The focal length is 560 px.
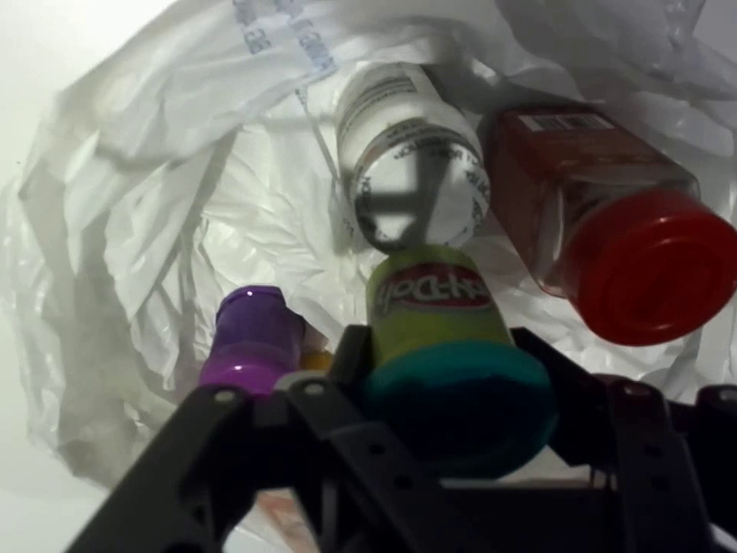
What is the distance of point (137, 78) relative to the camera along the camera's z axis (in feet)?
0.530

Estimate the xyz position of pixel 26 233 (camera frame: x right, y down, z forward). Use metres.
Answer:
(-0.110, -0.014, 0.174)

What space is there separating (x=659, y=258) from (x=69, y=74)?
0.716ft

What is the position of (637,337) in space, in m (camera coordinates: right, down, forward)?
(0.077, 0.018, 0.167)

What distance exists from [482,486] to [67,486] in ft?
1.119

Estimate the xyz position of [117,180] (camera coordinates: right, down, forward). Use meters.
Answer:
(-0.082, -0.031, 0.180)

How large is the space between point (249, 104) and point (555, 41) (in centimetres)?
8.9

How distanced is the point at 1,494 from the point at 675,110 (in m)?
0.419

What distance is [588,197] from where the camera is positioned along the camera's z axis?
0.547ft

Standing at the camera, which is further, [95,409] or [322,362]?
[95,409]

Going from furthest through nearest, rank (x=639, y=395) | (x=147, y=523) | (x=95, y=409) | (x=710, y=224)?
(x=95, y=409), (x=710, y=224), (x=639, y=395), (x=147, y=523)

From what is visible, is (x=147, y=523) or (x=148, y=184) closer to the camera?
(x=147, y=523)

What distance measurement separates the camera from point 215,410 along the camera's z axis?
0.110 meters

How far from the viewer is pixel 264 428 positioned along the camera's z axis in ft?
0.378

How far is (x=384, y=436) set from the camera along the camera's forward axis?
100 mm

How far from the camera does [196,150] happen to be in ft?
0.586

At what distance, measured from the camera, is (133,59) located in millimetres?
160

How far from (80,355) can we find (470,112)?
0.583ft

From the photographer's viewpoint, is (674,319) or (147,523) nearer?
(147,523)

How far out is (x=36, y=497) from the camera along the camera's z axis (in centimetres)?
35.0

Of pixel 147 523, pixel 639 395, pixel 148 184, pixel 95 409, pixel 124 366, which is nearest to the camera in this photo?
pixel 147 523

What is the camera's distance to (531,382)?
13.0cm

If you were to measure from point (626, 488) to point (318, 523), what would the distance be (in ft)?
0.177
